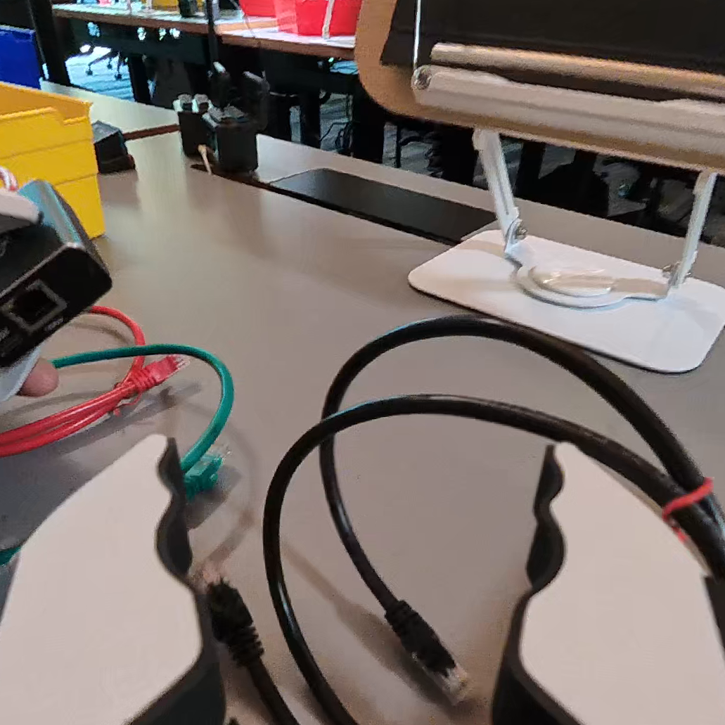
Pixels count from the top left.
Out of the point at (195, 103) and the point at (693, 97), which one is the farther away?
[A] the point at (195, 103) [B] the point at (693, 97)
[A] the point at (195, 103)

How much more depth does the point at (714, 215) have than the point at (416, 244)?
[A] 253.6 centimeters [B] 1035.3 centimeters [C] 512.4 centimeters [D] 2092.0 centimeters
[A] 253.6 centimeters

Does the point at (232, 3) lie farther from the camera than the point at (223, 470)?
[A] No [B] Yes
[B] Yes

